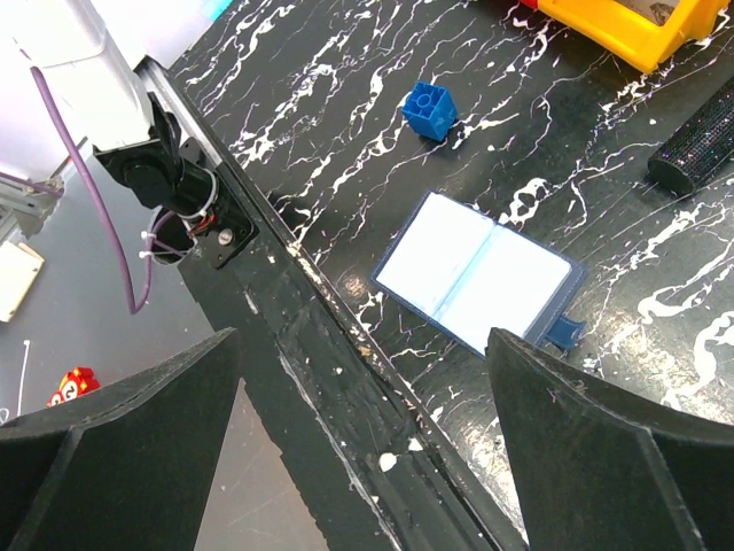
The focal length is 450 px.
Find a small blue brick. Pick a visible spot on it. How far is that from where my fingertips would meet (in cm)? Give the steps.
Where the fingertips would meet: pixel (363, 340), depth ≈ 14.9 cm
Small blue brick: pixel (429, 109), depth ≈ 40.2 cm
Forward = object depth - fingertip depth = 40.2 - 14.9 = 25.3 cm
Right of the fingertips ≈ 5.7 cm
Down from the fingertips ≈ -17.2 cm
Distance = √(forward² + right² + down²) = √(25.3² + 5.7² + (-17.2)²) = 31.1 cm
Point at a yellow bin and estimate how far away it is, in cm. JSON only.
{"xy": [643, 43], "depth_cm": 33.2}
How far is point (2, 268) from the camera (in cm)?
68.1
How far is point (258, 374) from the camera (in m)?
0.45
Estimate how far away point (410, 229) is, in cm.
41.3
